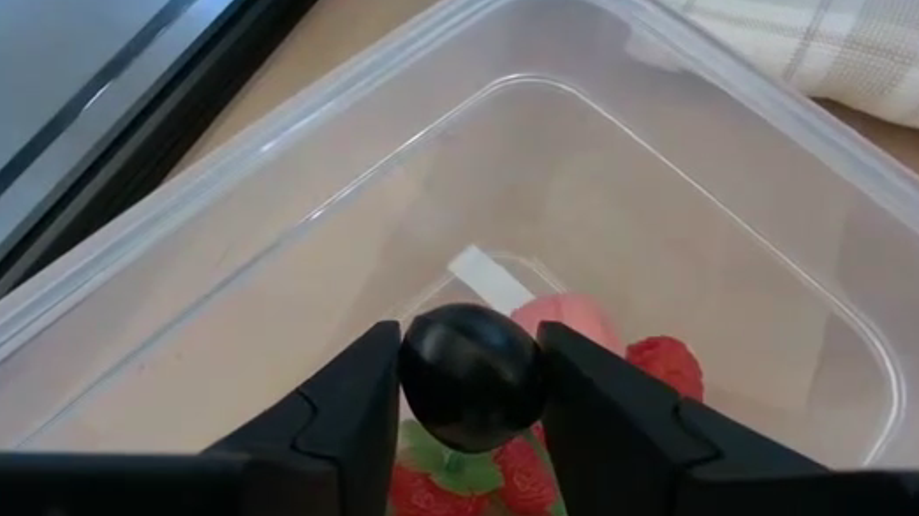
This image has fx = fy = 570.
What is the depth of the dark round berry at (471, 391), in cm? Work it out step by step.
True span: about 2.4 cm
Opposite edges: (471, 303), (471, 451)
Span in the image = 451 - 303 = 148 px
Distance = focal length * true span / span in the image = 570 * 2.4 / 148 = 9.2 cm
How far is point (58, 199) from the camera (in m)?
0.231
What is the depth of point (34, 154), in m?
1.460
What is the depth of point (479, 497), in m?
0.144
